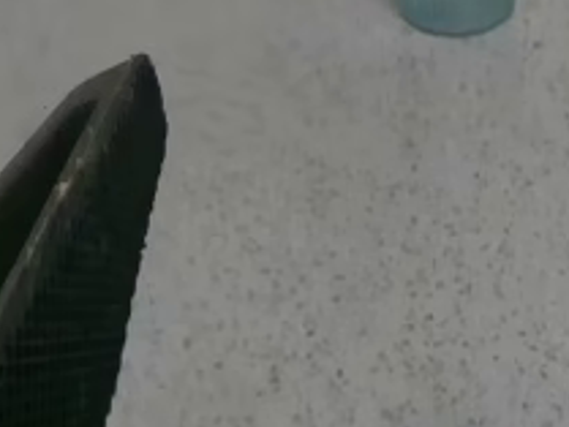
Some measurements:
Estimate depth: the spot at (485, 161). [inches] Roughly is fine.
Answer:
The spot at (485, 161) sits about 17 in away.
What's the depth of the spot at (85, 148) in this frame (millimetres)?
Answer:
Depth: 102 mm.
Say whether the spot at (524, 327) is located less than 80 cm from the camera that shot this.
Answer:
yes
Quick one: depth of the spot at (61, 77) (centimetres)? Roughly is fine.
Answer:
It's about 53 cm away.
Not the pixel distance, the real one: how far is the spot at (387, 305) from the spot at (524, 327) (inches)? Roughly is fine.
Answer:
They're about 2 in apart.
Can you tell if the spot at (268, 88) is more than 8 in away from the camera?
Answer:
yes
